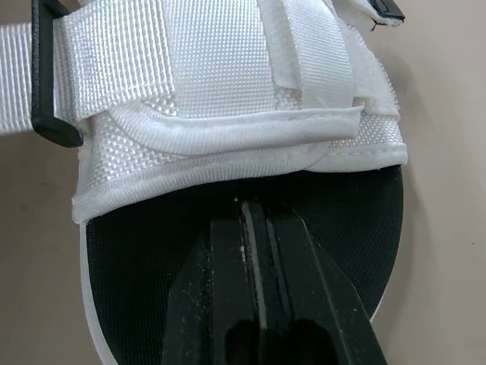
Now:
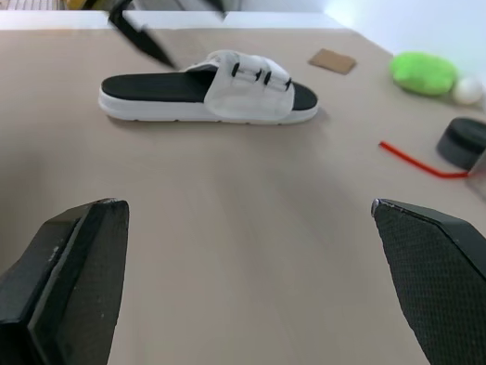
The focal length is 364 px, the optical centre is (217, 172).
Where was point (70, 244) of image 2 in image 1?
on the gripper
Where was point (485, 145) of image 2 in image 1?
out of view
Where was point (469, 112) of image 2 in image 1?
out of view
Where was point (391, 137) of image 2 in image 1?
out of view
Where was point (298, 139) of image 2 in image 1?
out of view
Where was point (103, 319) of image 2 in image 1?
on the gripper
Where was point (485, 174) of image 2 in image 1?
out of view
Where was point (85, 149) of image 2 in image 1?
out of view
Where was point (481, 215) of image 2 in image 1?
out of view
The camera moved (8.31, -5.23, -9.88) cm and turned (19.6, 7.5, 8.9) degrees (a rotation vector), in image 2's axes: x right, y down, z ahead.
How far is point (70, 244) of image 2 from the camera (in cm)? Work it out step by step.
In image 1: it moves with the camera, so can't triangulate
Depth by eye ~ 6.7 cm
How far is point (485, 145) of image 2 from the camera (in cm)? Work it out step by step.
In image 1: out of view, so can't triangulate
Depth by eye ~ 37.4 cm
